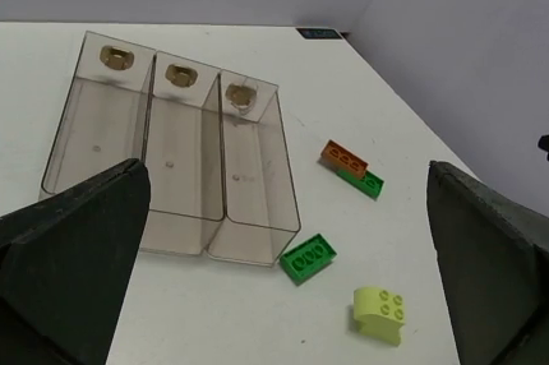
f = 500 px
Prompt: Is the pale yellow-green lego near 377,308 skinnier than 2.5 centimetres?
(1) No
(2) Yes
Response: 1

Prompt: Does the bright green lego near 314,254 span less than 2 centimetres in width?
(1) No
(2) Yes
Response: 1

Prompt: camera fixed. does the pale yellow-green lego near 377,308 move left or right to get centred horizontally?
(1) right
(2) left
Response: 2

